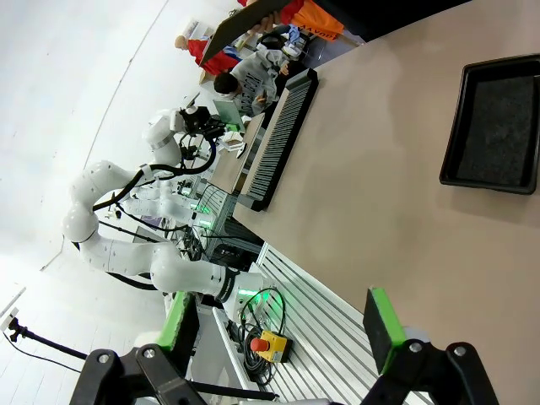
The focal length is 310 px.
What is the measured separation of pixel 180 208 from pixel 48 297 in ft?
9.695

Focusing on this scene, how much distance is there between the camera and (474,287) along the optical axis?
279mm

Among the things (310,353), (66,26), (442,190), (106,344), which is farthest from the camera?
(66,26)

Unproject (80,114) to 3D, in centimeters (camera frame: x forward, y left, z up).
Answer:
(431.8, 325.9, 162.1)

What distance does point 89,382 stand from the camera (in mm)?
76

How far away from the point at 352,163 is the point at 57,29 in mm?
5757

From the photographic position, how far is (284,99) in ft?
3.751

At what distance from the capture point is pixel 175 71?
4755mm

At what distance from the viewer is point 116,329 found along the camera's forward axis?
353.9 centimetres

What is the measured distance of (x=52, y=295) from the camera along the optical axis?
334.6 cm

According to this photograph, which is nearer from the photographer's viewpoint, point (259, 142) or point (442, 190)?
point (442, 190)

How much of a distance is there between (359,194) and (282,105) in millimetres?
725

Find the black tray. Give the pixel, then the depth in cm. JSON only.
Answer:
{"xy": [494, 126], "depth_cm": 30.0}

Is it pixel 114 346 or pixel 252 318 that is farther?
pixel 114 346

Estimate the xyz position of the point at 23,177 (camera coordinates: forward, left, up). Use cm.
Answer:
(410.4, 440.8, 55.9)

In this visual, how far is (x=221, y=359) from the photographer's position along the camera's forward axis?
1.028m

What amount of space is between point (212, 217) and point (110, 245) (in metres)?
1.340

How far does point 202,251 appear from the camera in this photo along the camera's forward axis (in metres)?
2.110
